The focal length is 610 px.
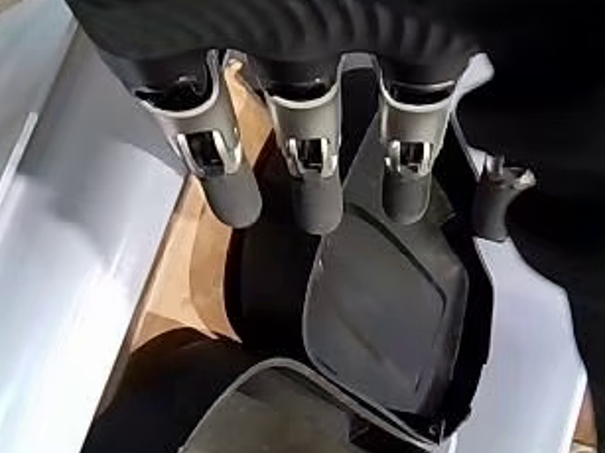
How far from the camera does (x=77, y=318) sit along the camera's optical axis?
129 millimetres

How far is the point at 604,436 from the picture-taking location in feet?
0.206

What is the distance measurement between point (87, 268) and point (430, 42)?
3.14 inches

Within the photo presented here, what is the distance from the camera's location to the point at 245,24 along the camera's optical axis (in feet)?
0.299

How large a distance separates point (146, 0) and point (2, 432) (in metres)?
0.083

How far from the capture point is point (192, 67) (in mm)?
115

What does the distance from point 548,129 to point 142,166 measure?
0.100 metres

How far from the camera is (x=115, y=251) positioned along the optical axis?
0.442 ft

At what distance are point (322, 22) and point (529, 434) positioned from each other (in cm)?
46.9

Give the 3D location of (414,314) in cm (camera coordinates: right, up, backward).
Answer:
(7.5, -5.8, -40.4)

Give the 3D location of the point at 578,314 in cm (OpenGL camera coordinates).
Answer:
(2.8, -0.9, -6.1)

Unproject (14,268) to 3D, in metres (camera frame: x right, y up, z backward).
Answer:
(-0.056, -0.009, -0.127)

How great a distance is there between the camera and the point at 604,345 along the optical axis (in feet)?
0.191

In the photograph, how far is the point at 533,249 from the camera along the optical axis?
0.210 feet

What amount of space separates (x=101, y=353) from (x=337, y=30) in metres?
0.083

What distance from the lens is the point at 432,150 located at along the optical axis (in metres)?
0.166

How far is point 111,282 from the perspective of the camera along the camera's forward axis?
13.4 centimetres
